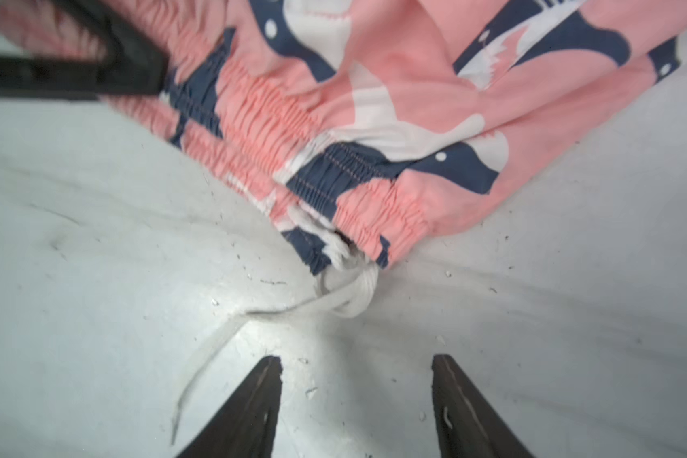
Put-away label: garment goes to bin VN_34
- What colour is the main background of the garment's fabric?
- Pink
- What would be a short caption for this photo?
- Patterned garment on a pale surface
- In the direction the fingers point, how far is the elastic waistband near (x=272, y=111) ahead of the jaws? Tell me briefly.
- The elastic waistband near (x=272, y=111): 5.4 centimetres.
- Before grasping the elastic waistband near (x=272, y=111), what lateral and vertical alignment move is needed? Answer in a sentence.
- Go 3.7 centimetres left and 7.3 centimetres up.
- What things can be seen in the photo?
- A patterned garment with a gathered waistband and a drawstring, a pale streaked surface, and black gripper parts.
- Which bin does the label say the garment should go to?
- VN_34
